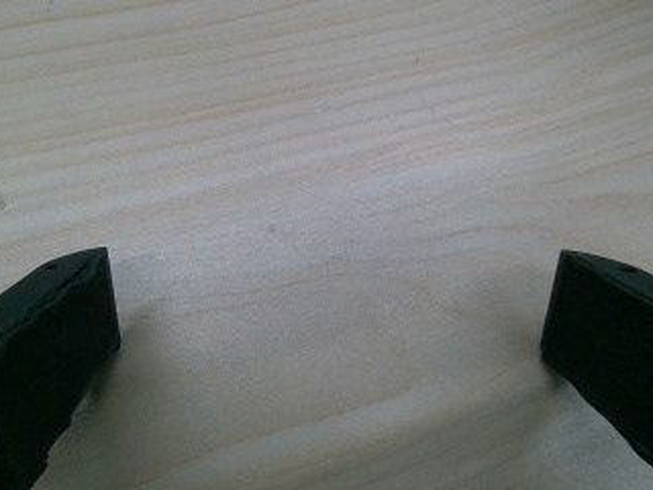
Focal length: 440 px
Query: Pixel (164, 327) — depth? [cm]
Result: 9.7
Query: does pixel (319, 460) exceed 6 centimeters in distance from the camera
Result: yep
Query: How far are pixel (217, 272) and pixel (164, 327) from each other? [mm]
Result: 17
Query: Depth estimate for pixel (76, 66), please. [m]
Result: 0.130
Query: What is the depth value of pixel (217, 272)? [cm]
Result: 10.3
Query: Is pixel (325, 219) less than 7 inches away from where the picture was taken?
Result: yep
